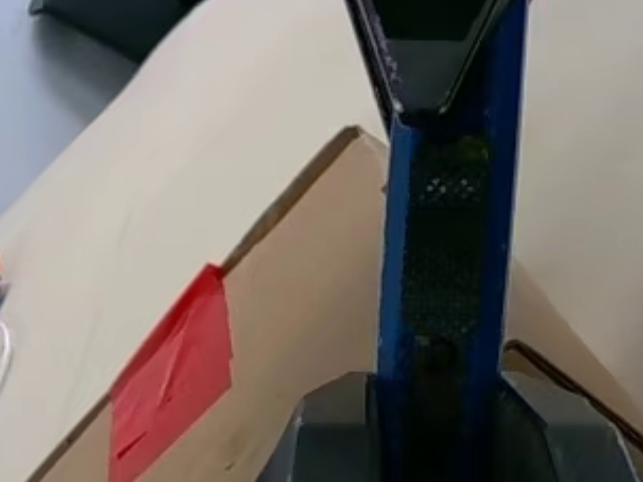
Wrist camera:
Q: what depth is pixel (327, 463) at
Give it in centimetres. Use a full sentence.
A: The camera sees pixel (327, 463) at a depth of 6.9 centimetres.
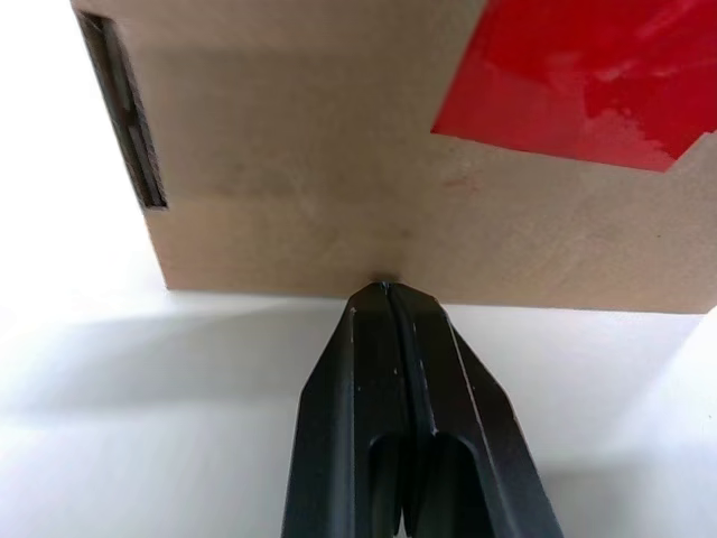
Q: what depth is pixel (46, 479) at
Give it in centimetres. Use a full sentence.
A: The camera sees pixel (46, 479) at a depth of 8.0 centimetres.
